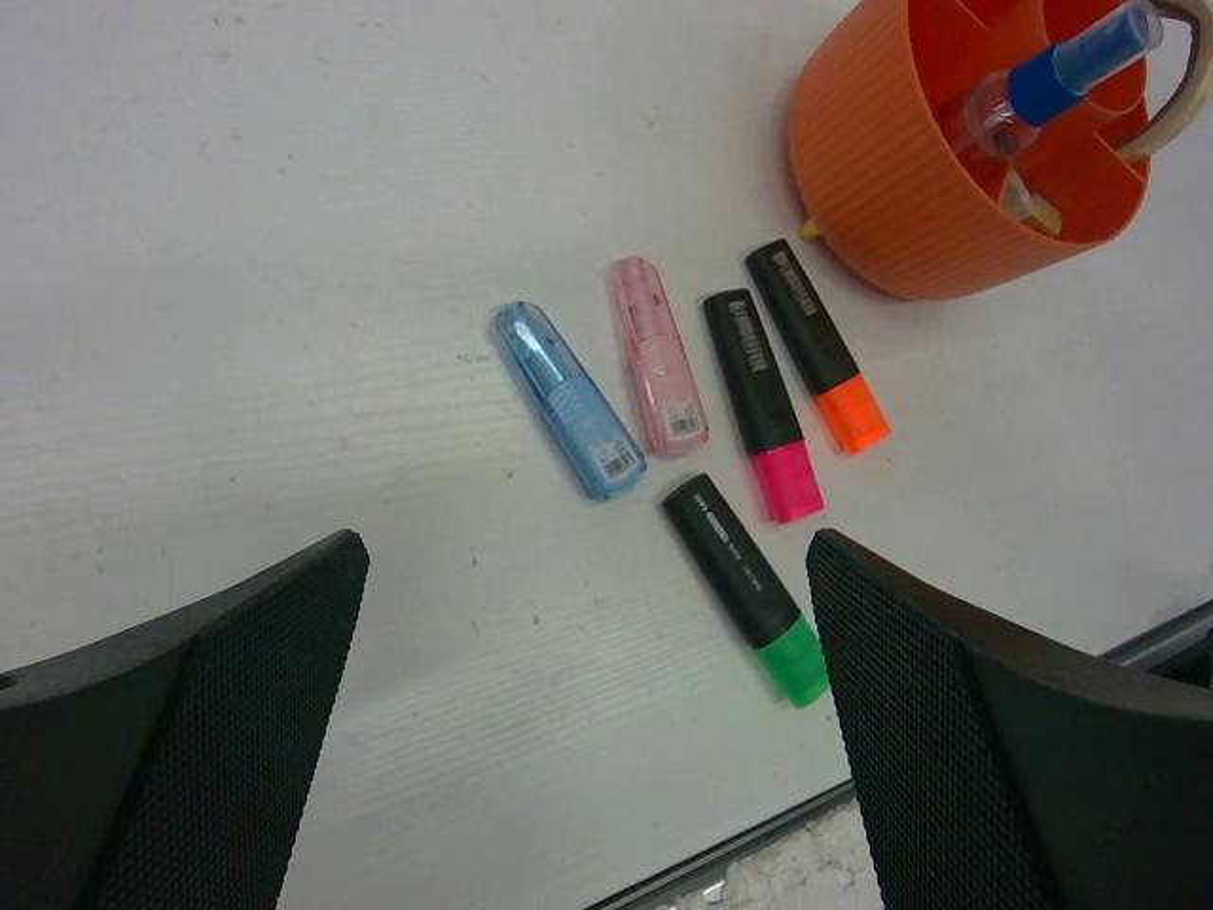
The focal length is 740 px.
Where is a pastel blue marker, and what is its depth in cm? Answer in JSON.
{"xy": [569, 400], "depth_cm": 28.6}
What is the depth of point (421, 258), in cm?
28.4
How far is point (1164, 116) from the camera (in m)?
0.311
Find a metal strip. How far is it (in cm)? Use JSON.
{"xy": [759, 842], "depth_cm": 30.1}
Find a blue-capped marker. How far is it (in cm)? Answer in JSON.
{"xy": [1077, 54], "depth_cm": 24.0}
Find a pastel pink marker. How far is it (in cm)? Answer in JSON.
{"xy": [656, 355], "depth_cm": 30.6}
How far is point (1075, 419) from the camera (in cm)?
42.9
